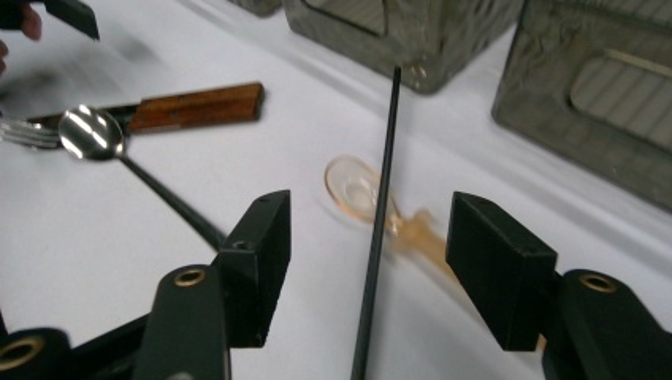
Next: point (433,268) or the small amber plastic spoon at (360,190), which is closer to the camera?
point (433,268)
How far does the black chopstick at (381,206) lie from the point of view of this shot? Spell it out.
seventeen centimetres
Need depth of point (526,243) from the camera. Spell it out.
seven centimetres
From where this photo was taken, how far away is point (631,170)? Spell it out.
sixteen centimetres
